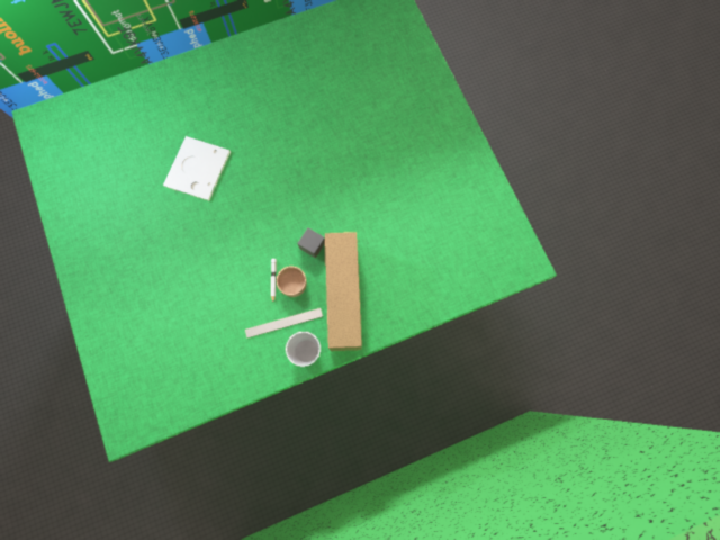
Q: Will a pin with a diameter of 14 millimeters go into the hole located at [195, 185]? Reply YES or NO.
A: YES
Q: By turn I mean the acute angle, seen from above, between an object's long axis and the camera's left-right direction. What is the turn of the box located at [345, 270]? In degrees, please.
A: approx. 87 deg
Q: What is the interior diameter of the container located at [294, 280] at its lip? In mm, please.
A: approx. 54 millimeters
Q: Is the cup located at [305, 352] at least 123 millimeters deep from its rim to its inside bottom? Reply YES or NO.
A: NO
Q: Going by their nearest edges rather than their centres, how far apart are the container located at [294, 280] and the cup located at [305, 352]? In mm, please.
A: approx. 82 millimeters
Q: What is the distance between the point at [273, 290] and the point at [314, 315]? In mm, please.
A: approx. 96 millimeters
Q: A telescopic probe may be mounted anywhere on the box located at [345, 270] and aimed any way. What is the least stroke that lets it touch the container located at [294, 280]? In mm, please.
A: approx. 43 millimeters
